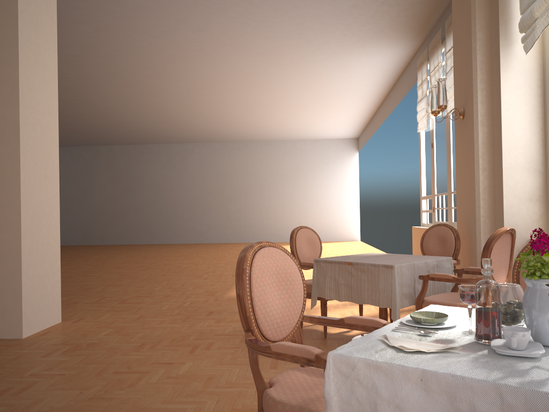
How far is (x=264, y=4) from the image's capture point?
6.67 metres

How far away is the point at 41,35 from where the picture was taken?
4537 millimetres

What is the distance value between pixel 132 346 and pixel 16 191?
5.63 ft

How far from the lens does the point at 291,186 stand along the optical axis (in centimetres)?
1865

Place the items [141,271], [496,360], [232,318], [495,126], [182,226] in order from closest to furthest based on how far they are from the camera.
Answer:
[496,360]
[495,126]
[232,318]
[141,271]
[182,226]

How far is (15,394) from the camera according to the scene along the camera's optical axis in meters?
2.82

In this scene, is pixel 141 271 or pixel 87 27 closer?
pixel 87 27

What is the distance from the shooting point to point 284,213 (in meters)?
18.7

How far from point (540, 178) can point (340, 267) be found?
1.85 meters

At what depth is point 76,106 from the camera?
12.5 metres

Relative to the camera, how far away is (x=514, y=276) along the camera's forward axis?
210cm

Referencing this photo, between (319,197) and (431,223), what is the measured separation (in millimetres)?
11067

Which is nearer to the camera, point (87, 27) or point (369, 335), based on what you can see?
point (369, 335)

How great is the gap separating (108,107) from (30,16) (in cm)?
862

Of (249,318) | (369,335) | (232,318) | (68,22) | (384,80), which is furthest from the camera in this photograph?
(384,80)

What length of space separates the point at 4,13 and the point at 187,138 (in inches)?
536

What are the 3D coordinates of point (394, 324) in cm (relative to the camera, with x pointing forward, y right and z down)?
(151, 38, 36)

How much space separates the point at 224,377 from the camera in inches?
120

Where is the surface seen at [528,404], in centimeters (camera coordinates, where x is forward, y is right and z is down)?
(94, 50, 38)

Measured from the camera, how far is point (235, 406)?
2577mm

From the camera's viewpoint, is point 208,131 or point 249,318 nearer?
point 249,318

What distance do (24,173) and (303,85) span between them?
7.64 meters

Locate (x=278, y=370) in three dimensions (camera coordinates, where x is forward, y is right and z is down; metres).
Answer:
(3.16, 0.03, 1.06)
